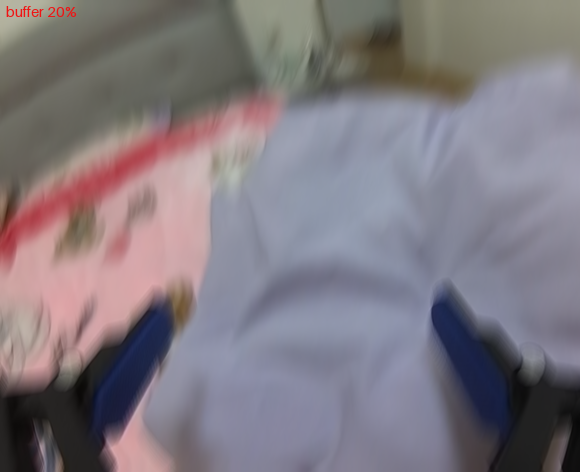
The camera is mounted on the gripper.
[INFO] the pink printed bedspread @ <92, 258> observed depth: 596 mm
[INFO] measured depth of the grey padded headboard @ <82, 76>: 986 mm
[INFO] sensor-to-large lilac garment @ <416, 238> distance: 148 mm
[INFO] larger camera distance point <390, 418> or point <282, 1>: point <282, 1>
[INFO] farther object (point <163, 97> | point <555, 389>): point <163, 97>
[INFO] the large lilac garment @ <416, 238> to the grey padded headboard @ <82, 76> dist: 1346 mm
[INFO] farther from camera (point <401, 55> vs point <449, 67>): point <401, 55>
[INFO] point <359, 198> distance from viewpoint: 175 mm
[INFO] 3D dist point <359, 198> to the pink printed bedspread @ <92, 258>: 616 mm
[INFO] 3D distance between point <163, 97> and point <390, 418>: 1300 mm
